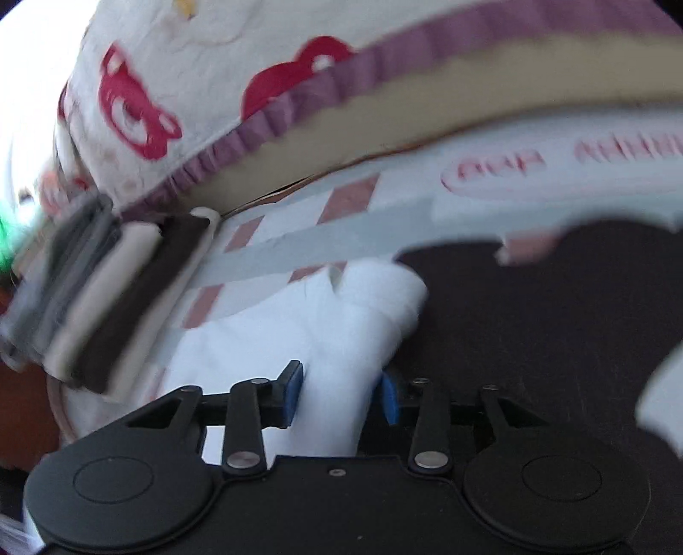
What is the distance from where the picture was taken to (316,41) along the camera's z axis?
0.253 m

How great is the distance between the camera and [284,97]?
0.328 meters

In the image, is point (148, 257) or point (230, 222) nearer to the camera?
point (148, 257)

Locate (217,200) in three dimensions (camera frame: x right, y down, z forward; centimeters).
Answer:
(-22.1, -17.9, 56.1)

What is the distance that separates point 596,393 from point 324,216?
11.54 inches

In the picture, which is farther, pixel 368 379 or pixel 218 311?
pixel 218 311

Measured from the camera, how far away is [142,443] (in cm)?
5.5

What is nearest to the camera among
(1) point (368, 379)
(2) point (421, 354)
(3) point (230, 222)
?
(1) point (368, 379)

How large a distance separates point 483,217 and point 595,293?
0.310ft

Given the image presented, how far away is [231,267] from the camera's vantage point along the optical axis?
0.417m

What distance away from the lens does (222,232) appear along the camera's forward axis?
1.783ft

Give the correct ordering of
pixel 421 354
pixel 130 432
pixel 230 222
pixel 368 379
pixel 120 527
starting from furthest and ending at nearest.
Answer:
pixel 230 222 → pixel 421 354 → pixel 368 379 → pixel 130 432 → pixel 120 527

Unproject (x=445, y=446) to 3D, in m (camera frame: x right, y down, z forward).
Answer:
(0.024, 0.033, 0.060)

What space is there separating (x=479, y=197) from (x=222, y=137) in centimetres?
38.2

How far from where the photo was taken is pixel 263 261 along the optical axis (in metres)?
0.362

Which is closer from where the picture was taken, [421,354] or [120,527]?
[120,527]

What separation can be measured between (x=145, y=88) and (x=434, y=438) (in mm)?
577

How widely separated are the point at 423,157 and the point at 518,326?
0.685ft

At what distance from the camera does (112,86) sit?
380 millimetres

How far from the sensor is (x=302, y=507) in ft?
0.150

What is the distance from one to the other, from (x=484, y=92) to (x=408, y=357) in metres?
0.262

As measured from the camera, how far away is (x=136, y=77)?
1.148 ft

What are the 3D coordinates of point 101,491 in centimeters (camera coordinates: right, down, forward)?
(-4.3, 3.7, 3.8)
